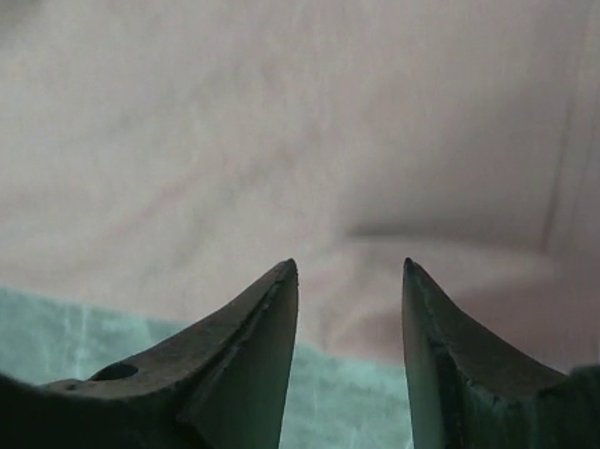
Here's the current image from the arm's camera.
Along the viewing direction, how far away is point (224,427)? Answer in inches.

It's about 3.3 in away.

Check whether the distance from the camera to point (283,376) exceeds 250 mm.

No

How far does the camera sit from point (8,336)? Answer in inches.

About 11.4 in from the camera.

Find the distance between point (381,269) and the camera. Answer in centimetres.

I'd say 18.1 cm.

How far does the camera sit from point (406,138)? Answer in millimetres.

Close to 156 mm.

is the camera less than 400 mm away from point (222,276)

Yes

